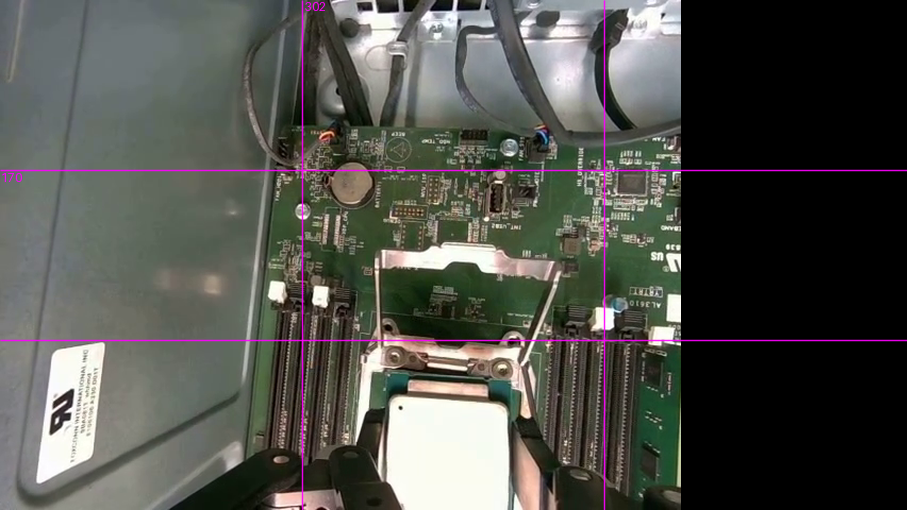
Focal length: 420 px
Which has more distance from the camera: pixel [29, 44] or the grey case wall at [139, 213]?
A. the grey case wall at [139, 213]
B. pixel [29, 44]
A. the grey case wall at [139, 213]
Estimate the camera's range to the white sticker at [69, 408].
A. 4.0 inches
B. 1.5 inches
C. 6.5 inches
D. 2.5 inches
A. 4.0 inches
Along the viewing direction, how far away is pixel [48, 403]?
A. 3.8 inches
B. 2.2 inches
A. 3.8 inches
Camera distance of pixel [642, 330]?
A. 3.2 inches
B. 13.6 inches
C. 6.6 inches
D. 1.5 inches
C. 6.6 inches
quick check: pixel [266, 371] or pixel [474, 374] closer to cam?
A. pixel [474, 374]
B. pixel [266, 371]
A. pixel [474, 374]
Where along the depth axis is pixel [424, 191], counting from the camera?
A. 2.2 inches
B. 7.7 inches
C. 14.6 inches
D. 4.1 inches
B. 7.7 inches
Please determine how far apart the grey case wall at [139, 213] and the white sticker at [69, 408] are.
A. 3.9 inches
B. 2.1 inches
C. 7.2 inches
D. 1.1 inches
B. 2.1 inches
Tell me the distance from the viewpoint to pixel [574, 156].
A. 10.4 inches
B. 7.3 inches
B. 7.3 inches
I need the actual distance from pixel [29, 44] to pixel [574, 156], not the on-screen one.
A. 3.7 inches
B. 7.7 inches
B. 7.7 inches
